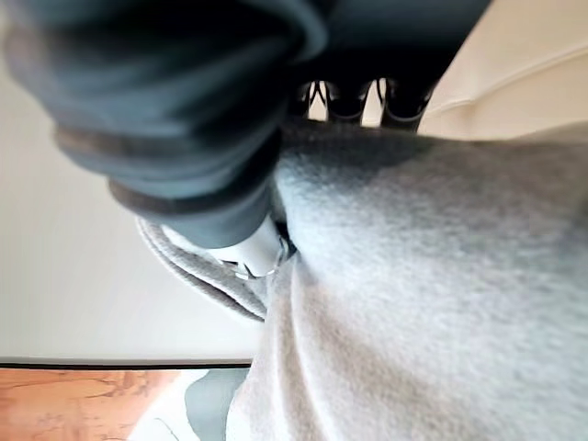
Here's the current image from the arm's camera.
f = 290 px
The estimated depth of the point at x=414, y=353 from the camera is 81mm.
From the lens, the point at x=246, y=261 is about 107mm away.
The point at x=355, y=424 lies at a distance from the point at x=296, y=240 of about 58mm.
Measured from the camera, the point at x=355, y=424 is 87mm away.
